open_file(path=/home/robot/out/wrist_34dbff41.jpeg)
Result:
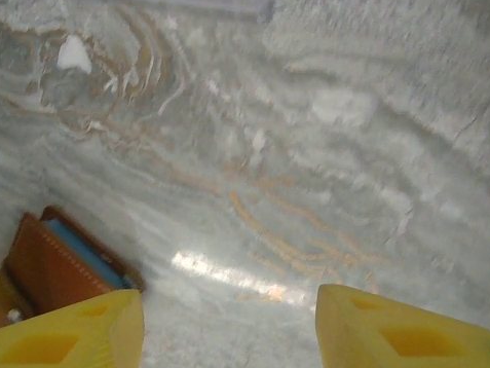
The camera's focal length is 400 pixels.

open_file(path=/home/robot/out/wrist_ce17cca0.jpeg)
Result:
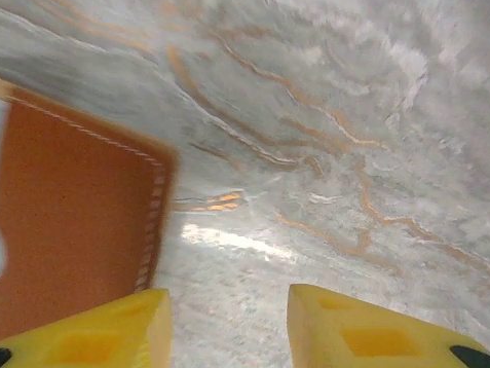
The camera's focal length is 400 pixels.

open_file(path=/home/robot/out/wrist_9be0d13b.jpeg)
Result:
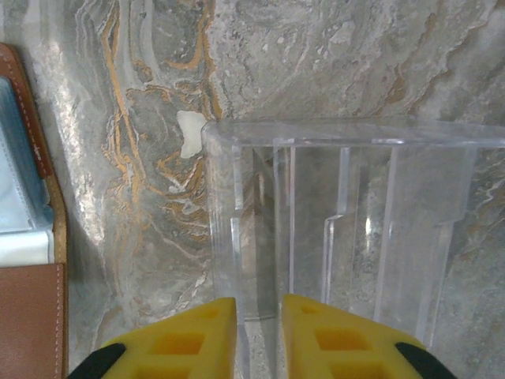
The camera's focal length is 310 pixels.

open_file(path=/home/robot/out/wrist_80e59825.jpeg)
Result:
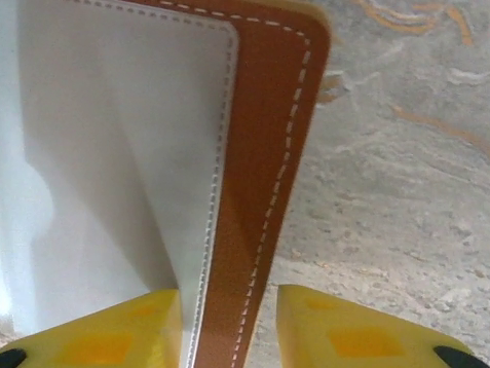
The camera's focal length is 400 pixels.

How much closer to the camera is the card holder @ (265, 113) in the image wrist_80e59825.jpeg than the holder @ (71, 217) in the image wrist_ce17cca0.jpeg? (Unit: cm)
6.3 cm
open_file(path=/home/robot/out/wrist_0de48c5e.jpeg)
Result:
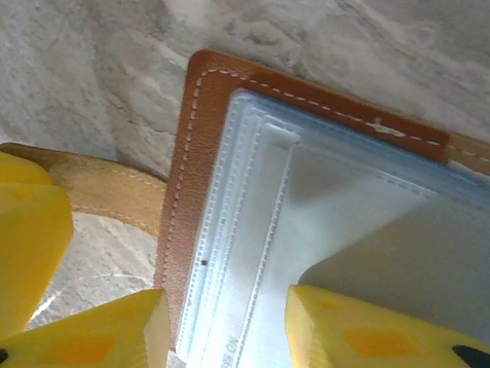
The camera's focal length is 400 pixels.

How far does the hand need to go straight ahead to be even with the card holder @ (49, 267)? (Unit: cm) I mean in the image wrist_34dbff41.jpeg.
9.2 cm
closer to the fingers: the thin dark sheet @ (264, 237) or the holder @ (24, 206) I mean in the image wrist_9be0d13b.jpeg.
the thin dark sheet
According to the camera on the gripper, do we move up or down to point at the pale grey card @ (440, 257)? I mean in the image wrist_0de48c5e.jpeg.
up
